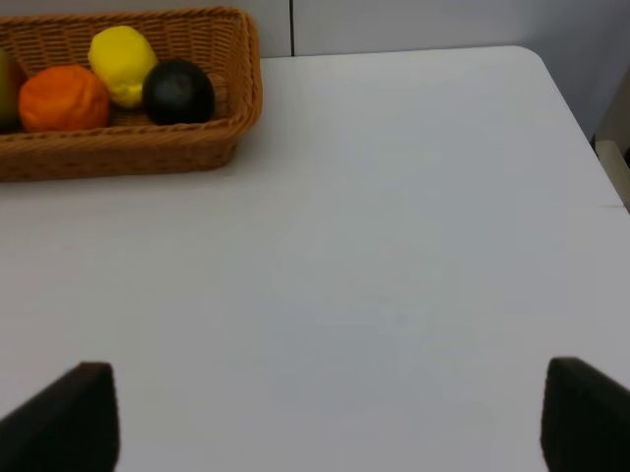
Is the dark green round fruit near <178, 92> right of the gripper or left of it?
left
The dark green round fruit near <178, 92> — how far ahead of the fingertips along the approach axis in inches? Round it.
17 in
